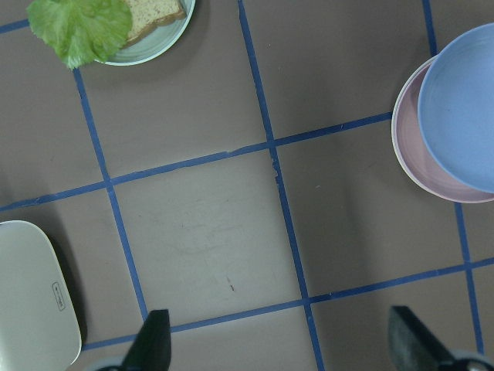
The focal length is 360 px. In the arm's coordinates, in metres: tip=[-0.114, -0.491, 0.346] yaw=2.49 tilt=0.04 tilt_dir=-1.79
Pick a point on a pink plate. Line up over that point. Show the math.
Pink plate: pixel (415, 160)
Spot straight below the gripper: (263, 207)
Offset right in the picture ≈ 0.210 m
Offset up in the picture ≈ 0.062 m
Picture right, in the arm's axes = (cos(yaw), sin(yaw)) = (cos(2.49), sin(2.49)) = (-0.795, 0.606)
Picture up, in the arm's axes = (-sin(yaw), cos(yaw)) = (-0.606, -0.795)
Move = offset right * picture right + offset up * picture up = 0.210 * (-0.795, 0.606) + 0.062 * (-0.606, -0.795) = (-0.205, 0.078) m
Goal = tip + move = (-0.114, -0.491) + (-0.205, 0.078) = (-0.319, -0.413) m
Length of the move = sqrt((-0.205)^2 + 0.078^2) = 0.219 m
Lined up to begin with (within 0.02 m)? 0.219 >= 0.02, so no
